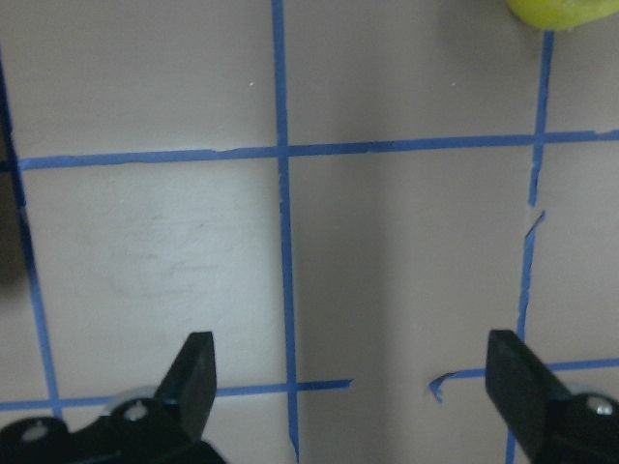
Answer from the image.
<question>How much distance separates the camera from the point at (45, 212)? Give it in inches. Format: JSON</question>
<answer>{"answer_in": 16.4}</answer>
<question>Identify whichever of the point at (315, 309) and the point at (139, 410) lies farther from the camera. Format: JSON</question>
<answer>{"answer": "point at (315, 309)"}</answer>
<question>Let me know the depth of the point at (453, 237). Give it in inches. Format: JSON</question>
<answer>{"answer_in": 17.5}</answer>
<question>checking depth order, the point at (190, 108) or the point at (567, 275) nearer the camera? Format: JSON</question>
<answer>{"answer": "point at (190, 108)"}</answer>
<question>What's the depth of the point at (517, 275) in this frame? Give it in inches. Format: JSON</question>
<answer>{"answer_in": 18.0}</answer>
